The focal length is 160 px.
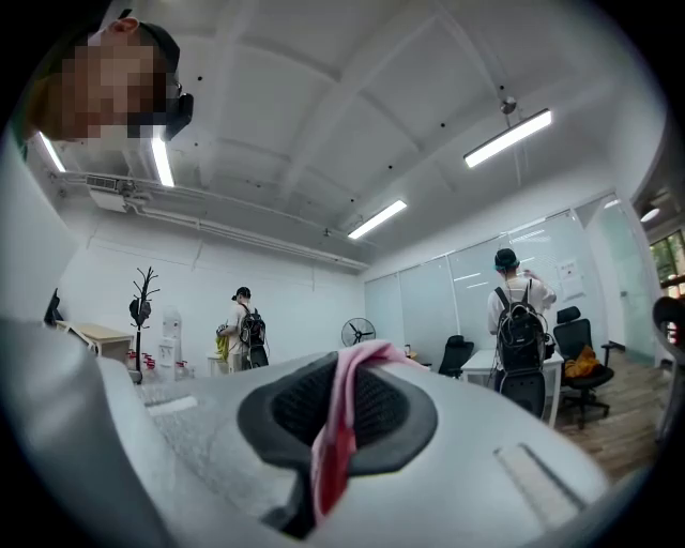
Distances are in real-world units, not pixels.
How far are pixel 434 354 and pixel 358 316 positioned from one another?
2122 millimetres

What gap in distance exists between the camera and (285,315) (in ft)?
10.766

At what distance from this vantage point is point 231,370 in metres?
1.553

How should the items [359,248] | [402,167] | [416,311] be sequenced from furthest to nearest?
[359,248] > [416,311] > [402,167]

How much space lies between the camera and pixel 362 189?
3.164 m

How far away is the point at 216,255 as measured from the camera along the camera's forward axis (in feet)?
9.077

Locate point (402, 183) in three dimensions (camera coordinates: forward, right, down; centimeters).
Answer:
(281.7, 117.4, -175.0)

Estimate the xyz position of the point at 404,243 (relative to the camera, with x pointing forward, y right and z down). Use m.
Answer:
(3.617, 1.433, -0.688)

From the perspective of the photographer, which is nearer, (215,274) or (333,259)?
(215,274)

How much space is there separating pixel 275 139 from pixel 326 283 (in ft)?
10.678

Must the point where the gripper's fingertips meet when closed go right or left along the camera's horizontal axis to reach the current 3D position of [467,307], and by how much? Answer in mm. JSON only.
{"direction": "right", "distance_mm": 2052}

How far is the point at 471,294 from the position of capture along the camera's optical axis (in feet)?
7.311

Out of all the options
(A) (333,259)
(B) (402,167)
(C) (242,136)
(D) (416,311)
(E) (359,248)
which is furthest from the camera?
(E) (359,248)

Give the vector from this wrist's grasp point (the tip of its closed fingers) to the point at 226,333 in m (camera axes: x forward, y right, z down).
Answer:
(1.589, -1.457, 0.709)

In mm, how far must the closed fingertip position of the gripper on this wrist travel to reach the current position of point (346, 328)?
3985

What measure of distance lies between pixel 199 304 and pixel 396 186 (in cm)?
438.8

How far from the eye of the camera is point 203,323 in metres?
2.299

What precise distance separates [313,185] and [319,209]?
0.738 meters

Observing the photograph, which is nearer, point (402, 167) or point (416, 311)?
point (402, 167)

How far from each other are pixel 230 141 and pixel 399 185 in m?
3.163

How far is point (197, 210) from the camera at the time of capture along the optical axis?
260.8cm

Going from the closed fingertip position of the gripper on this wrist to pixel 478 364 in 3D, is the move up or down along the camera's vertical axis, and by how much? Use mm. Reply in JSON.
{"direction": "down", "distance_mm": 979}

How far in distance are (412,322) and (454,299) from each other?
0.950 metres

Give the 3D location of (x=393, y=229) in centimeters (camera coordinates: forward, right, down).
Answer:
(392.6, 128.1, -110.1)

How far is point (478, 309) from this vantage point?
6.828 ft

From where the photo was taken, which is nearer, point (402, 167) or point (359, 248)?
point (402, 167)

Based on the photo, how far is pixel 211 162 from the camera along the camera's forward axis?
83.64 inches
